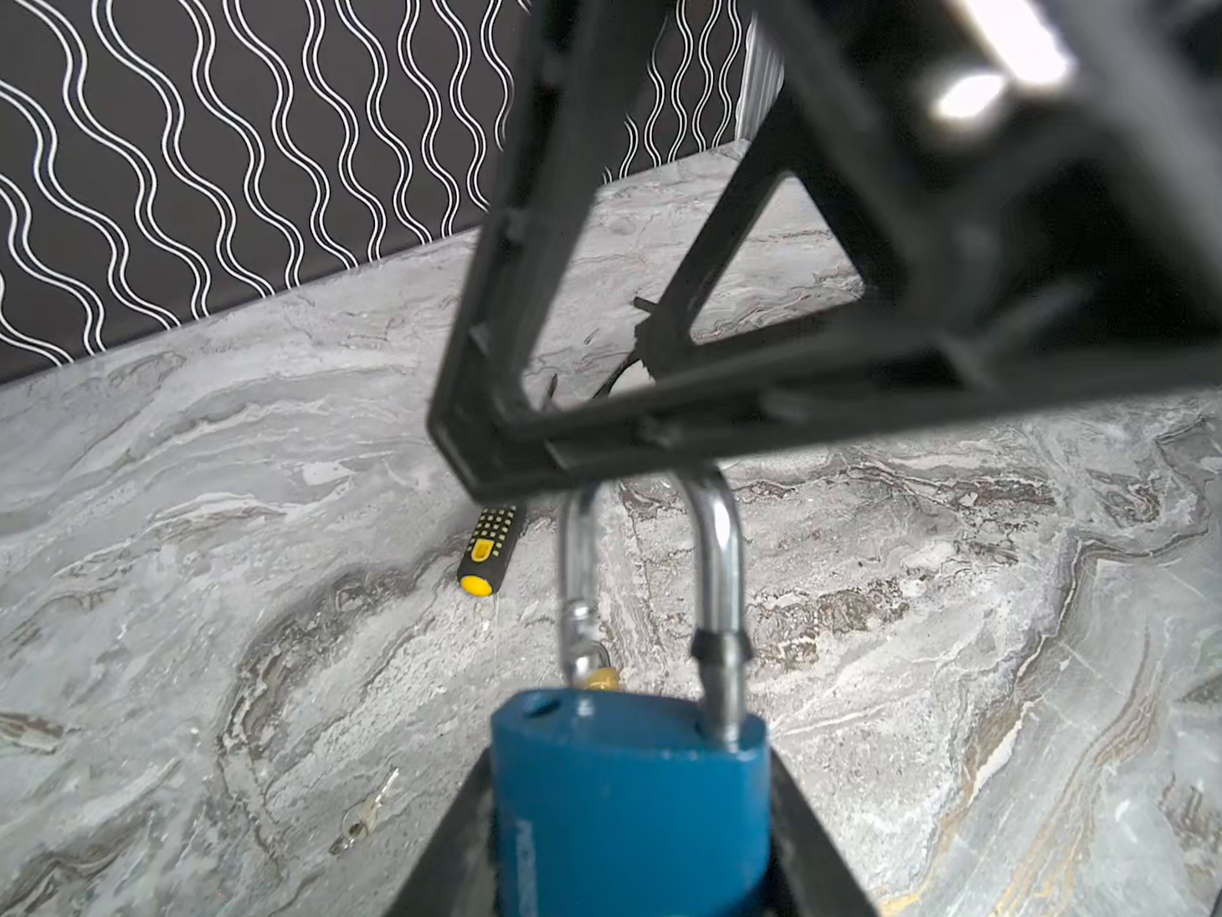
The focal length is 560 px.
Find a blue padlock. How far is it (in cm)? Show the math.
Location: (631, 780)
Edges: (491, 734), (766, 734)
Span in the image = 766 − 491 = 275 px
Physical span ≈ 3.7 cm
Distance from the camera = focal length × physical span / span in the image = 560 × 3.7 / 275 = 7.5 cm
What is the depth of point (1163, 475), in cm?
42.0
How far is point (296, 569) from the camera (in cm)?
34.8
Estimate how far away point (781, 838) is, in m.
0.080
